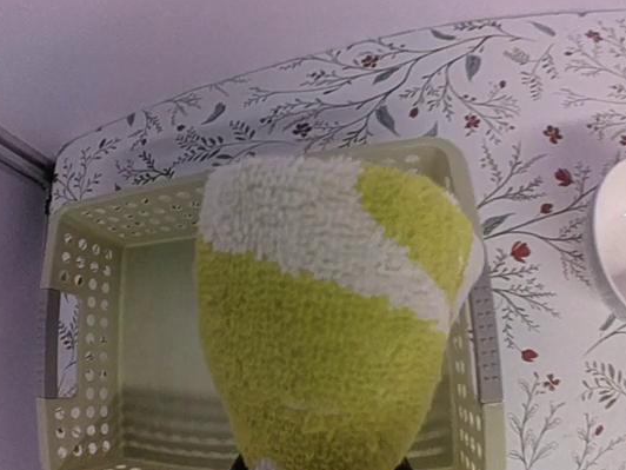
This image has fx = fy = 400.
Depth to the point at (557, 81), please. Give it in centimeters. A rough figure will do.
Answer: approximately 30 centimeters
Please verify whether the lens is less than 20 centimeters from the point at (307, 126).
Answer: no
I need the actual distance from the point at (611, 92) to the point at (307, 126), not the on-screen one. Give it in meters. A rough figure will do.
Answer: approximately 0.28 meters
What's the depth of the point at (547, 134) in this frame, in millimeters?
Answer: approximately 283 millimeters
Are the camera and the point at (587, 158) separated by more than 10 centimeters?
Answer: yes
